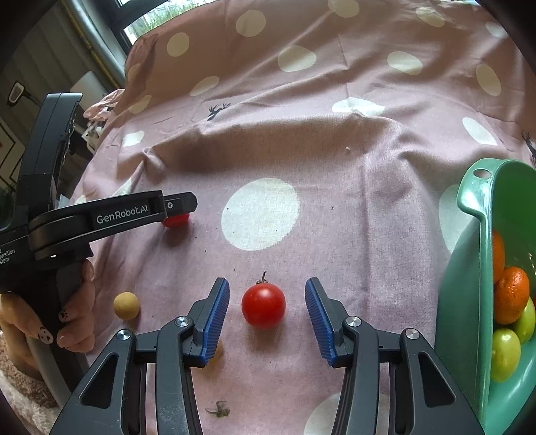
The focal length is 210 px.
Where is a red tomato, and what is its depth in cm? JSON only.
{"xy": [263, 301], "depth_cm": 11.6}
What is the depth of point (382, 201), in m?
0.126
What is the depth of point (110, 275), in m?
0.169
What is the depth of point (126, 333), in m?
0.063
